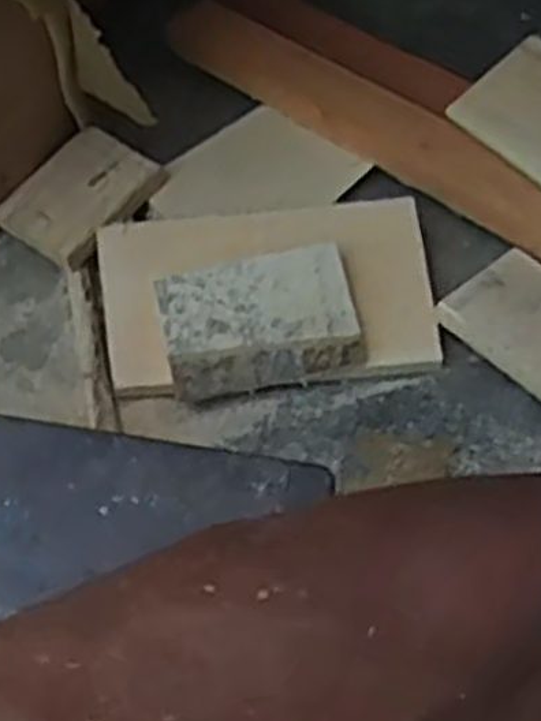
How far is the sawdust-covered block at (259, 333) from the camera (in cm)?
82.2
